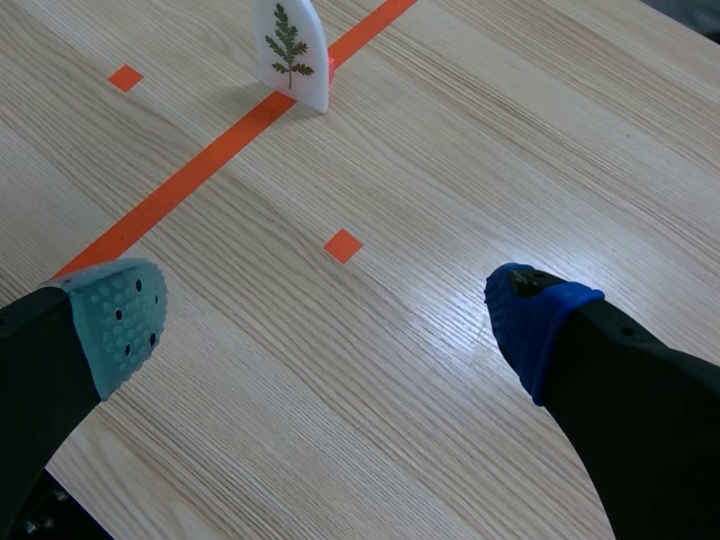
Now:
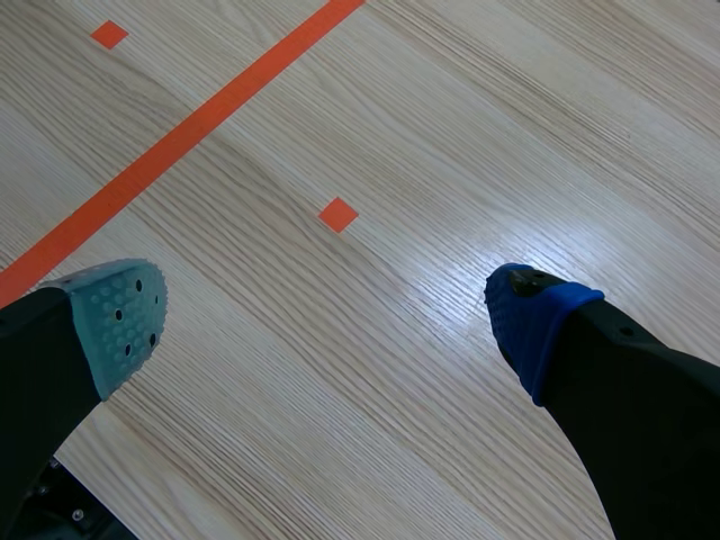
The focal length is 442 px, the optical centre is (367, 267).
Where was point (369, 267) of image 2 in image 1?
[374, 296]
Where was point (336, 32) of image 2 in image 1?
[340, 71]
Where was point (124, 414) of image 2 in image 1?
[134, 445]
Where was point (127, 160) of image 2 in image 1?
[140, 196]
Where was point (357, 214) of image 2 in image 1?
[361, 245]
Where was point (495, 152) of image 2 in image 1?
[494, 183]
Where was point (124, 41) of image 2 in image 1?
[139, 84]
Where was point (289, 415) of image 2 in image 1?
[296, 445]
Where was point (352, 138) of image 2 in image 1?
[356, 172]
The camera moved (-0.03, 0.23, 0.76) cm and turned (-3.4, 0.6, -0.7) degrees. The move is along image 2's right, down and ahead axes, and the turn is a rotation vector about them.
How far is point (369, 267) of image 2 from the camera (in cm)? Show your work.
In image 1: (374, 296)
Lens distortion: small
Without the rotation = (374, 296) rotated by (3.4, -0.6, 0.7) degrees = (369, 270)
Shift in y = 270 − 267 = 3 px, too small to triangulate
Estimated depth ≈ 29.1 cm
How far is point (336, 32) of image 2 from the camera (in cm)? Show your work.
In image 1: (340, 71)
Lens distortion: small
Without the rotation = (340, 71) rotated by (3.4, -0.6, 0.7) degrees = (337, 38)
Shift in y = 38 − 32 = 6 px, too small to triangulate
Estimated depth ≈ 34.8 cm
